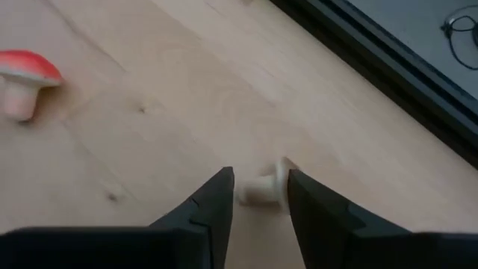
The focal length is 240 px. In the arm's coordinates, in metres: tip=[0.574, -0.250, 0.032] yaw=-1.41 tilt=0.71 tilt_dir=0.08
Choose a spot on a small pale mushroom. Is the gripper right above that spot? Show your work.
Small pale mushroom: pixel (261, 189)
Where the gripper would land: (257, 186)
Gap right in the picture ~ 0.002 m
Gap up in the picture ~ -0.001 m
Picture right, in the arm's axes = (cos(yaw), sin(yaw)) = (cos(-1.41), sin(-1.41)) = (0.160, -0.987)
Picture up, in the arm's axes = (-sin(yaw), cos(yaw)) = (0.987, 0.160)
Move = gap right * picture right + gap up * picture up = 0.002 * (0.160, -0.987) + (-0.001) * (0.987, 0.160) = (-0.001, -0.002) m
Target = tip + move = (0.574, -0.250) + (-0.001, -0.002) = (0.573, -0.252) m
Distance to move = sqrt((-0.001)**2 + (-0.002)**2) = 0.002 m
Lined up (within 0.02 m)? 0.002 < 0.02, so yes
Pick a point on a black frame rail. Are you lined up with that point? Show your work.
Black frame rail: pixel (388, 67)
Where the gripper would land: (257, 186)
Gap right in the picture ~ 0.086 m
Gap up in the picture ~ 0.075 m
Picture right, in the arm's axes = (cos(yaw), sin(yaw)) = (cos(-1.41), sin(-1.41)) = (0.160, -0.987)
Picture up, in the arm's axes = (-sin(yaw), cos(yaw)) = (0.987, 0.160)
Move = gap right * picture right + gap up * picture up = 0.086 * (0.160, -0.987) + 0.075 * (0.987, 0.160) = (0.088, -0.073) m
Target = tip + move = (0.574, -0.250) + (0.088, -0.073) = (0.662, -0.323) m
Distance to move = sqrt(0.088**2 + (-0.073)**2) = 0.114 m
Lined up (within 0.02 m)? 0.114 >= 0.02, so no
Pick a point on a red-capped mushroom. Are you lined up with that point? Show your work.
Red-capped mushroom: pixel (22, 81)
Where the gripper would land: (257, 186)
Gap right in the picture ~ -0.123 m
Gap up in the picture ~ 0.048 m
Picture right, in the arm's axes = (cos(yaw), sin(yaw)) = (cos(-1.41), sin(-1.41)) = (0.160, -0.987)
Picture up, in the arm's axes = (-sin(yaw), cos(yaw)) = (0.987, 0.160)
Move = gap right * picture right + gap up * picture up = -0.123 * (0.160, -0.987) + 0.048 * (0.987, 0.160) = (0.028, 0.129) m
Target = tip + move = (0.574, -0.250) + (0.028, 0.129) = (0.602, -0.121) m
Distance to move = sqrt(0.028**2 + 0.129**2) = 0.132 m
Lined up (within 0.02 m)? 0.132 >= 0.02, so no
